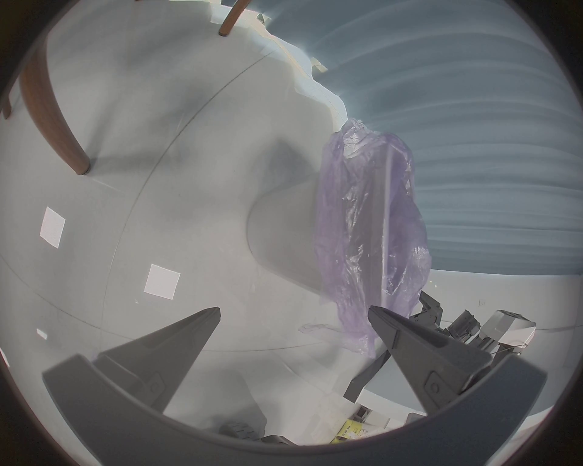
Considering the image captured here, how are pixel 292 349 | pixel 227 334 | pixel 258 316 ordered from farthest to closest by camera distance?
pixel 292 349
pixel 258 316
pixel 227 334

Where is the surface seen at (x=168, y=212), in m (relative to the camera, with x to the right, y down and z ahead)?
(-0.182, -0.032, 0.196)

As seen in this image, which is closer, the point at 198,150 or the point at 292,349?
the point at 198,150

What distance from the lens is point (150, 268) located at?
0.581 ft

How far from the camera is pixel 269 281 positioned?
13.05 inches

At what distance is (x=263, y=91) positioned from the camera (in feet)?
0.97

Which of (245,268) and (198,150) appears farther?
(245,268)

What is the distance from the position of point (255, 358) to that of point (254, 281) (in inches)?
7.44

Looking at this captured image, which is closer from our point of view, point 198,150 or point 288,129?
point 198,150

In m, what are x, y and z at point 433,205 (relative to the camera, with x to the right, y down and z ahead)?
(0.773, -0.155, 0.665)

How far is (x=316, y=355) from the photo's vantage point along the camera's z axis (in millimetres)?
450

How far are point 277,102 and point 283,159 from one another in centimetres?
16.0

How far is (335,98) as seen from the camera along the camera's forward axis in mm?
456

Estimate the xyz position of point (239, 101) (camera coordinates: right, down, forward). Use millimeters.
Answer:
(-109, -277, 258)

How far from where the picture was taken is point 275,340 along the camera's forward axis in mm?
336

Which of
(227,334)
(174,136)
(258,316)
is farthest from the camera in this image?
(258,316)

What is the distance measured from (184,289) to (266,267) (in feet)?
0.49

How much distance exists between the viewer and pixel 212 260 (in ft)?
0.81

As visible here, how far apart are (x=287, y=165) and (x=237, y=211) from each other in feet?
0.56

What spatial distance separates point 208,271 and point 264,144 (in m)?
0.28

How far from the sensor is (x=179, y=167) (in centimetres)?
20.2

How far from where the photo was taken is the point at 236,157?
26.9 centimetres

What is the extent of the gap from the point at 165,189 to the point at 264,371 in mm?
440
